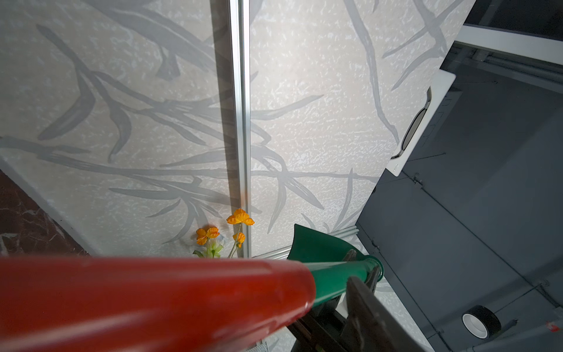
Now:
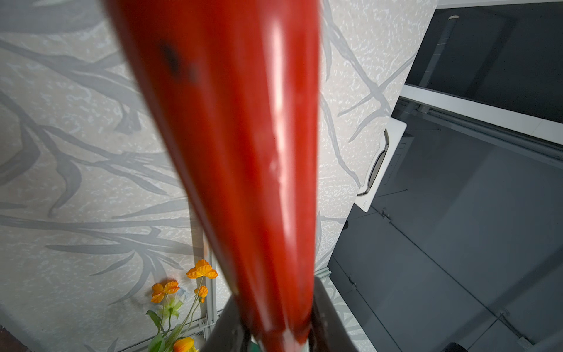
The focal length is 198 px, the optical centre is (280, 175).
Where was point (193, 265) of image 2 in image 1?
[230, 214]
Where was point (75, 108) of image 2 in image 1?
[119, 52]
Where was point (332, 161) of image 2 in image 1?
[370, 113]
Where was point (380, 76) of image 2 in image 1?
[439, 3]
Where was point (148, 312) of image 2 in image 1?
[194, 252]
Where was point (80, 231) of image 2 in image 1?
[134, 177]
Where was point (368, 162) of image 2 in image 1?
[411, 115]
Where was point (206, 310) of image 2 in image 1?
[242, 255]
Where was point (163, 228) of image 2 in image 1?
[204, 178]
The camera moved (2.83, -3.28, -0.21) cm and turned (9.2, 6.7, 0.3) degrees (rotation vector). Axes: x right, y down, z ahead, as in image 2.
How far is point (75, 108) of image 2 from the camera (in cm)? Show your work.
Same point in image 1: (119, 52)
Lens distortion: small, but non-square pixels can throw off triangulation
Depth ≈ 30.0 cm
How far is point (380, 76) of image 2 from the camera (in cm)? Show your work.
Same point in image 1: (439, 3)
Lens distortion: small, but non-square pixels can throw off triangulation
Depth ≈ 51.9 cm
